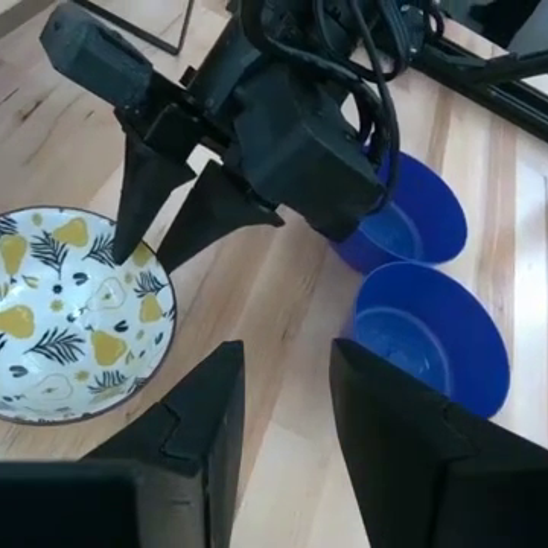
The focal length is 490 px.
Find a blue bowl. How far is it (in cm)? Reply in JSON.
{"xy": [423, 326], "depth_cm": 38.5}
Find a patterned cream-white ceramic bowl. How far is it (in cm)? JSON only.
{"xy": [49, 320], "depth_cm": 29.1}
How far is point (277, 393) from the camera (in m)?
0.325
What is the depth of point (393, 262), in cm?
35.6
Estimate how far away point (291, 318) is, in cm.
36.0
